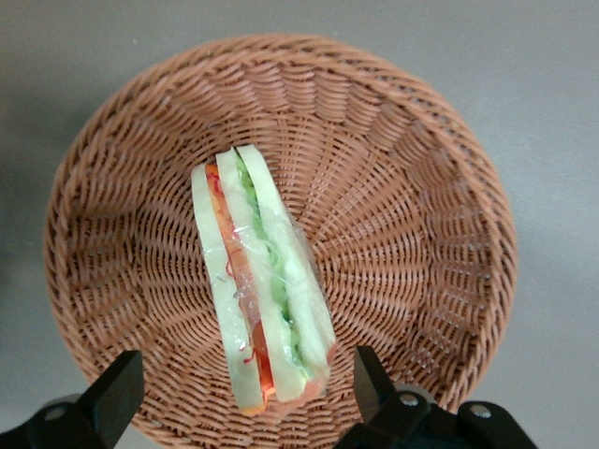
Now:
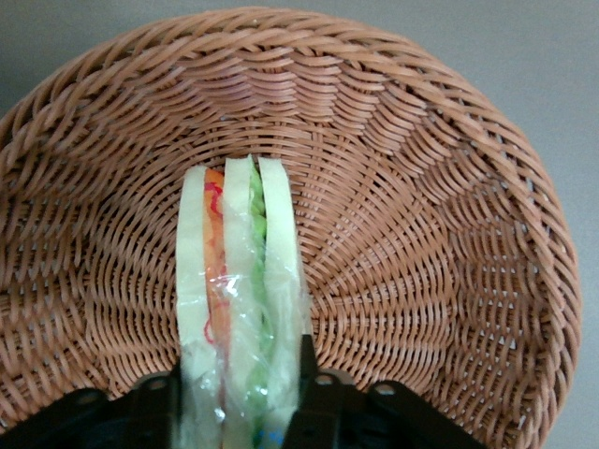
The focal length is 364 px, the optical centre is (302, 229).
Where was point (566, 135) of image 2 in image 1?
[485, 69]
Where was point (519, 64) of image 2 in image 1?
[430, 23]
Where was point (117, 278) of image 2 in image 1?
[161, 264]
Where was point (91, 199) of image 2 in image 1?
[129, 209]
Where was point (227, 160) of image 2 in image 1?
[217, 155]
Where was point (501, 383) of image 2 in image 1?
[469, 279]
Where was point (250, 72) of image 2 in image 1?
[217, 87]
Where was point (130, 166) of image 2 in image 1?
[151, 178]
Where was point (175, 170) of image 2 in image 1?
[184, 173]
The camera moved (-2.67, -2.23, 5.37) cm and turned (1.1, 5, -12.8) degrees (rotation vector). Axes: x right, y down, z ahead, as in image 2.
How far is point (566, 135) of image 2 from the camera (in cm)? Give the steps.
Match in image 1: (485, 69)
Lens distortion: small
Corrected for the turn = (485, 69) rotated by (-1.1, -5, 12.8) degrees = (474, 122)
Shift in x = 474 − 566 = -92 px
Pixels from centre = 474 − 302 = 172 px
Depth = (focal length × move right − pixels from centre × move ahead) ÷ shift = (364 × (-2.67) − 172 × 5.37) ÷ (-92) = (-971.88 − 923.64) ÷ (-92) = -1895.52 ÷ (-92) = 20.6 cm
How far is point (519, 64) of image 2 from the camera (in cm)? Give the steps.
Match in image 1: (430, 23)
Lens distortion: small
Corrected for the turn = (430, 23) rotated by (-1.1, -5, 12.8) degrees = (434, 67)
Shift in x = 434 − 519 = -85 px
Pixels from centre = 434 − 302 = 132 px
Depth = (focal length × move right − pixels from centre × move ahead) ÷ shift = (364 × (-2.67) − 132 × 5.37) ÷ (-85) = (-971.88 − 708.84) ÷ (-85) = -1680.72 ÷ (-85) = 19.8 cm
